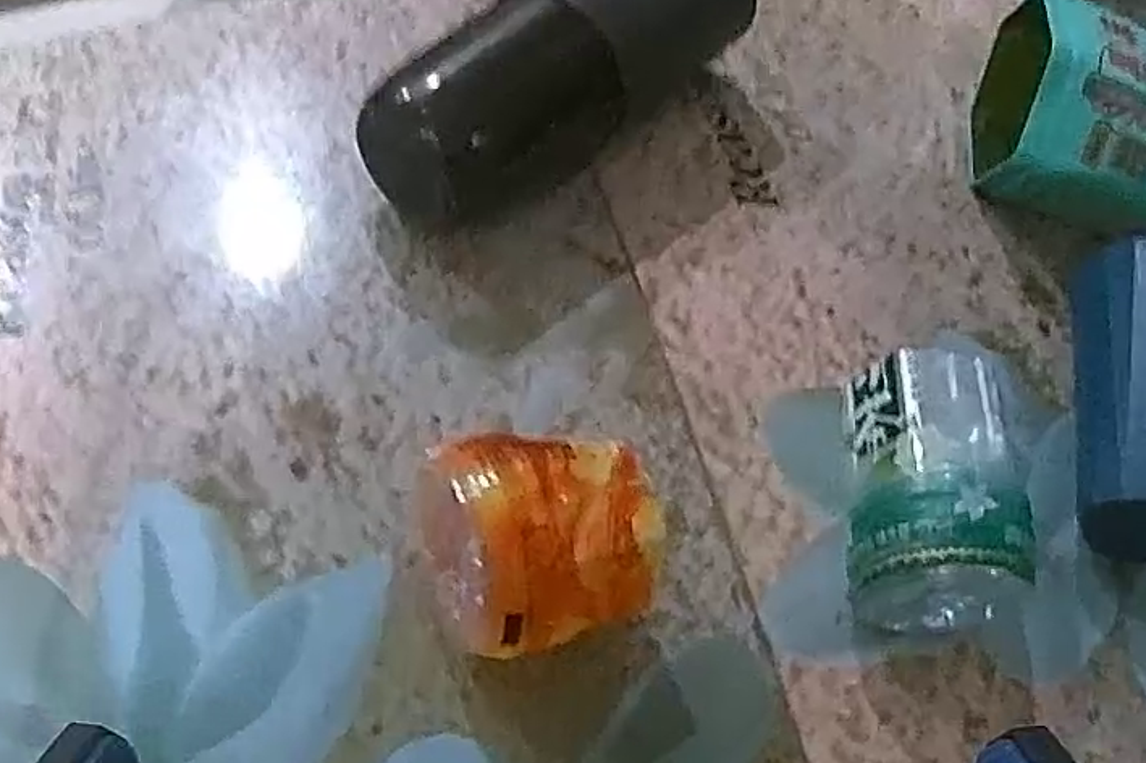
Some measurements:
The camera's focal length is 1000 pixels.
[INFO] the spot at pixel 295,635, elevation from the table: 0.000 m
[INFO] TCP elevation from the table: 0.179 m
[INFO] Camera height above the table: 0.309 m
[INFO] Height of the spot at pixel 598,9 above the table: 0.073 m
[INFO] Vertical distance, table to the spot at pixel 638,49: 0.061 m
